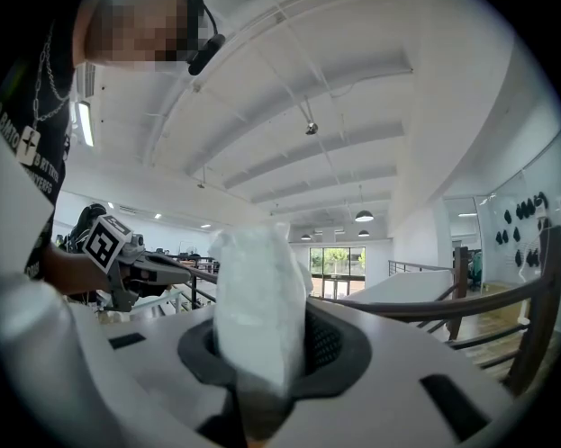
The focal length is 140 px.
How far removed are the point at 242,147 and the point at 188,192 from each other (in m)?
2.630

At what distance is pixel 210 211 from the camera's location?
463.6 centimetres

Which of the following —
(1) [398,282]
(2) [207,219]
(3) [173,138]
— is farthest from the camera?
(2) [207,219]

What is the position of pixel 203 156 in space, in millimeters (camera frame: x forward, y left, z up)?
(3038, 1960, 1740)

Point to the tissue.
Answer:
[259, 304]

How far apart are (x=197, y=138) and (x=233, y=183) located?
2.078 m

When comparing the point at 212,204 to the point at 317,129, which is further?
the point at 212,204

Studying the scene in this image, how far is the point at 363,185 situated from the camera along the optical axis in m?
4.121

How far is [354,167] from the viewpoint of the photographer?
3517 millimetres

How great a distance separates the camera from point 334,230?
6196 mm

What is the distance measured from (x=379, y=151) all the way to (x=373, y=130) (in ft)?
2.279

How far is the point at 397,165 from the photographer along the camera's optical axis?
9.622 feet

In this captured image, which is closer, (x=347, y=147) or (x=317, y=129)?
(x=317, y=129)

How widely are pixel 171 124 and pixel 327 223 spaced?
6998mm

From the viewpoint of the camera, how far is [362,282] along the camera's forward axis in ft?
19.500

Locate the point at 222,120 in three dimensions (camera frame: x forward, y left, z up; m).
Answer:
(2.156, 1.101, 1.998)

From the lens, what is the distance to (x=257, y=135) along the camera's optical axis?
2670mm

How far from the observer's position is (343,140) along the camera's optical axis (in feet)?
8.722
